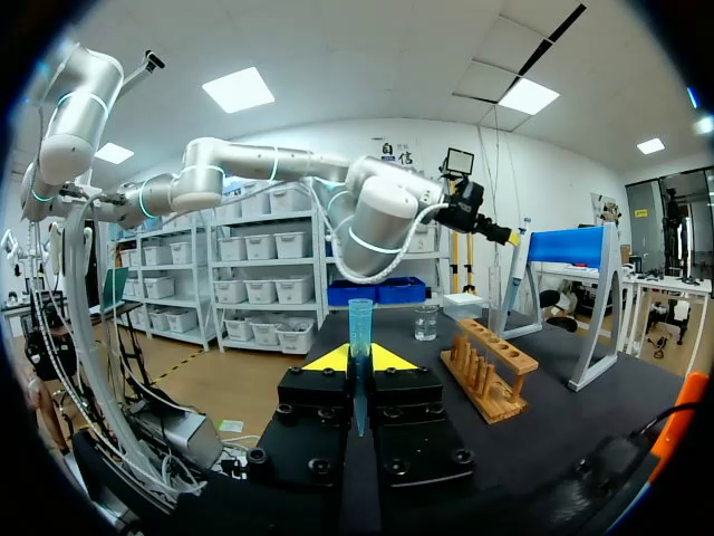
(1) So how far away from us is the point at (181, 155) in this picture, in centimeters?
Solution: 254.7 centimeters
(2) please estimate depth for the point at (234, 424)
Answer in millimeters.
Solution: 1014 millimeters
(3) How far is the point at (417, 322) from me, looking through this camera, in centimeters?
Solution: 58.7 centimeters
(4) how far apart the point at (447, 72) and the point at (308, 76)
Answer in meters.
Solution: 1.315 meters
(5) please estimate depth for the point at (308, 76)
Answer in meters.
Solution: 1.672 meters
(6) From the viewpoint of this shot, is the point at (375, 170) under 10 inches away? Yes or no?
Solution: No
